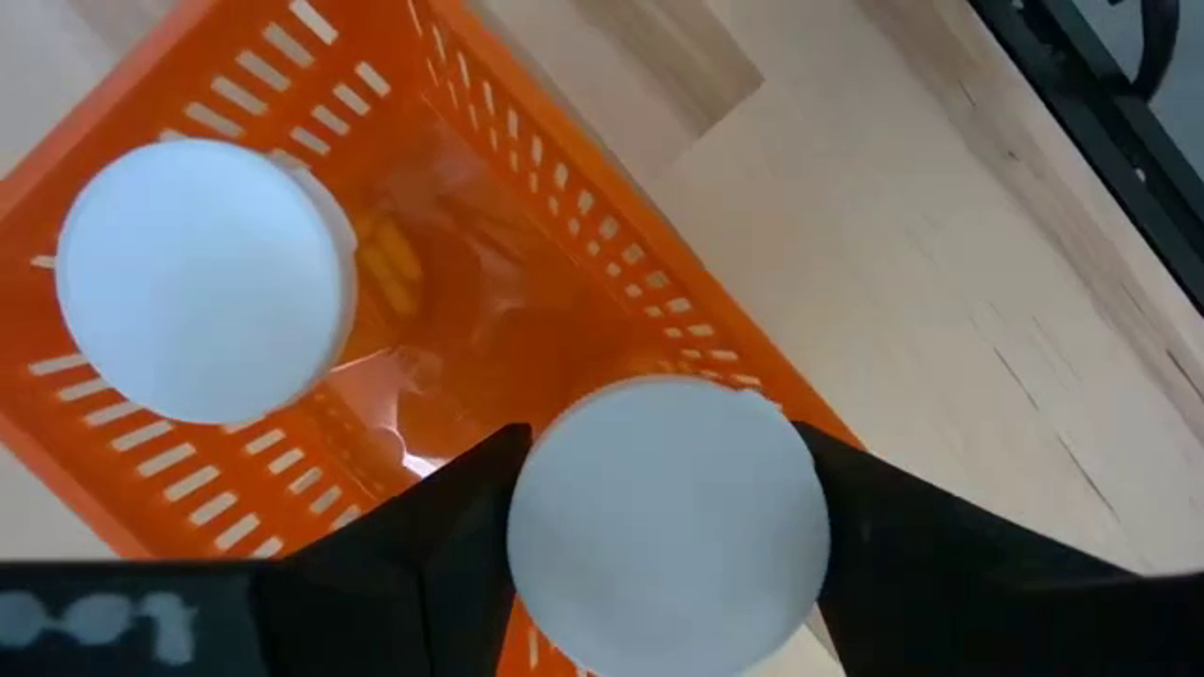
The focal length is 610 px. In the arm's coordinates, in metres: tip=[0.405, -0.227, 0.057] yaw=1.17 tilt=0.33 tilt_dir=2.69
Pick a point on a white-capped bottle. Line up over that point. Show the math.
White-capped bottle: pixel (670, 518)
Where the gripper would land: (662, 450)
Gap right in the picture ≈ -0.002 m
Gap up in the picture ≈ -0.002 m
Picture right, in the arm's axes = (cos(yaw), sin(yaw)) = (cos(1.17), sin(1.17)) = (0.390, 0.921)
Picture up, in the arm's axes = (-sin(yaw), cos(yaw)) = (-0.921, 0.390)
Move = gap right × picture right + gap up × picture up = -0.002 × (0.390, 0.921) + (-0.002) × (-0.921, 0.390) = (0.001, -0.003) m
New position = tip + move = (0.405, -0.227) + (0.001, -0.003) = (0.406, -0.230) m
Length of the move = √(0.001² + (-0.003)²) = 0.003 m
Lined up before moving (within 0.02 m)? 0.003 < 0.02, so yes
